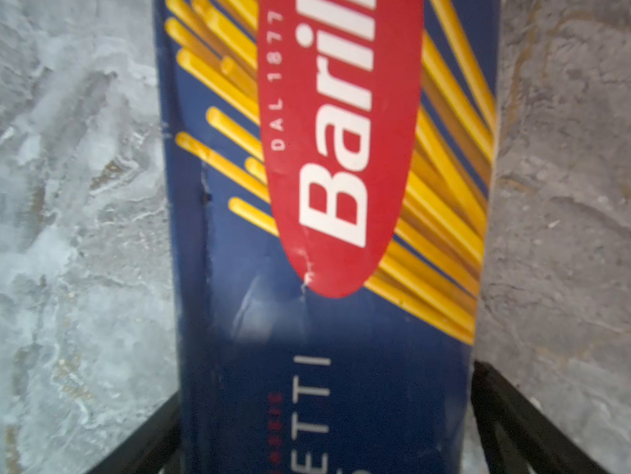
- how far to the slim Barilla pack at pixel [328, 76] from gripper tips in each direction
Measure in m. Count right and up and forward as positive.
= -0.005, 0.087, 0.002
